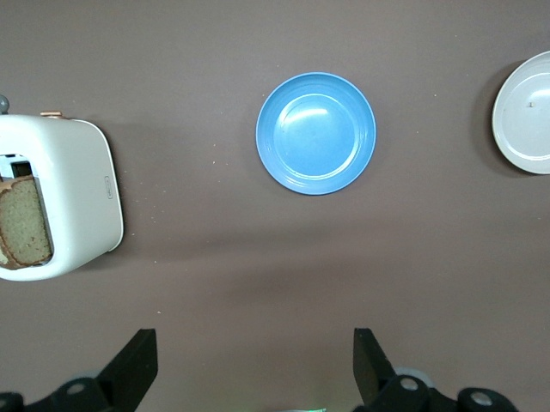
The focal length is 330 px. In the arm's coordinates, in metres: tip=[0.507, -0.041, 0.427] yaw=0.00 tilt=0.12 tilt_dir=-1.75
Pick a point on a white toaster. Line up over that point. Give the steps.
White toaster: pixel (65, 152)
Where the gripper would land: (276, 194)
Error right in the image ≈ -0.280 m
Error up in the image ≈ 0.086 m
Image right, in the arm's axes = (cos(yaw), sin(yaw)) = (cos(0.00), sin(0.00)) = (1.000, 0.000)
Image up, in the arm's axes = (-sin(yaw), cos(yaw)) = (0.000, 1.000)
Move = error right × image right + error up × image up = -0.280 × (1.000, 0.000) + 0.086 × (0.000, 1.000) = (-0.280, 0.086) m
Goal = tip + move = (0.507, -0.041) + (-0.280, 0.086) = (0.227, 0.045) m
Length of the move = √((-0.280)² + 0.086²) = 0.293 m
Already lined up (within 0.02 m)? 0.293 ≥ 0.02, so no
